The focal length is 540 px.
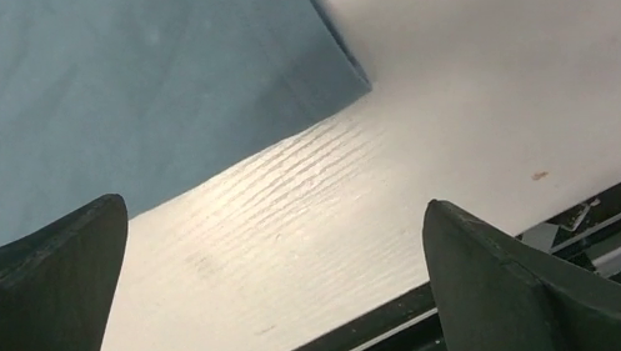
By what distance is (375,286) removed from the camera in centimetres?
22.7

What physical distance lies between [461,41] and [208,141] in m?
0.098

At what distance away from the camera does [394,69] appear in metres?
0.189

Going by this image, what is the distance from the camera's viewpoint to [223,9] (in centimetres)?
18.4

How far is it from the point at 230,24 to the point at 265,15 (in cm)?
1.3

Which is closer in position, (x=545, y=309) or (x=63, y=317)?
(x=545, y=309)

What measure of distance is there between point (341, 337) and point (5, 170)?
0.519 ft

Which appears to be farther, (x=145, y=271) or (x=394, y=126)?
(x=145, y=271)

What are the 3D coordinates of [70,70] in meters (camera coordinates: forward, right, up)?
(0.198, -0.091, 0.040)

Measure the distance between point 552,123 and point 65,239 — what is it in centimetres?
16.2

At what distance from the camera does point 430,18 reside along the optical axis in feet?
0.593

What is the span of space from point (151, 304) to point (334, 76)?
5.12 inches

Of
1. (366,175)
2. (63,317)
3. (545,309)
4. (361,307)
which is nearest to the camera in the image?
(545,309)

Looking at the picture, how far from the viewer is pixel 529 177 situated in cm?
20.2

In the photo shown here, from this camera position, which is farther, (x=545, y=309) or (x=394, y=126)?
(x=394, y=126)

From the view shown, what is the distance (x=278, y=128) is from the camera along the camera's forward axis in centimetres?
20.0

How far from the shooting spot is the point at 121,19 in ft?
0.618

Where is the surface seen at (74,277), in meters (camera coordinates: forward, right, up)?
(0.110, -0.048, -0.021)

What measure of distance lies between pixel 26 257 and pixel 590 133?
0.181m

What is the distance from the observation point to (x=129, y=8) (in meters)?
0.187

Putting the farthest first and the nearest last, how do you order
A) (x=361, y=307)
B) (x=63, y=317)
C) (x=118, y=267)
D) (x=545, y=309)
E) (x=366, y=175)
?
1. (x=361, y=307)
2. (x=366, y=175)
3. (x=118, y=267)
4. (x=63, y=317)
5. (x=545, y=309)

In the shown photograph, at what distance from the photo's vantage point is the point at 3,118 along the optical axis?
0.208 meters

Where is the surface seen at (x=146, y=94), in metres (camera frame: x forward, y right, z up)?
(0.199, -0.061, 0.030)
